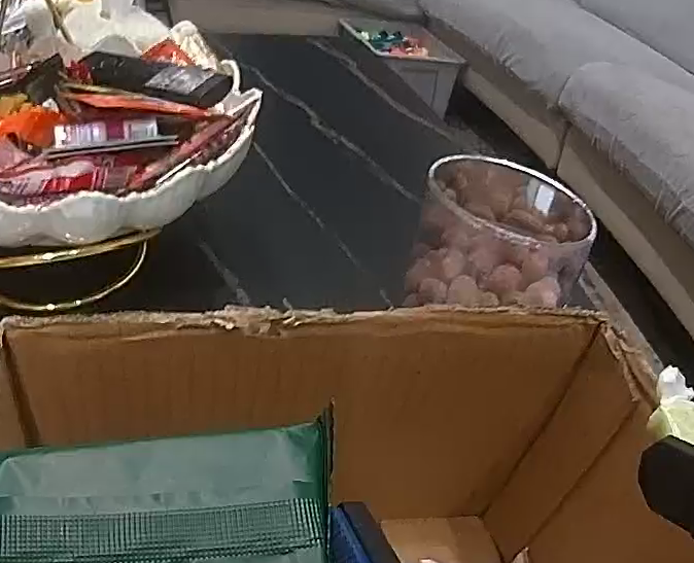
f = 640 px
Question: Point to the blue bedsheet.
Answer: I can't answer that: there isn't a blue bedsheet in the photo.

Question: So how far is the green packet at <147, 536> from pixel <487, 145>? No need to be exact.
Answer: Looks like 1740 millimetres.

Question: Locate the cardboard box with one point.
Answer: <466, 392>

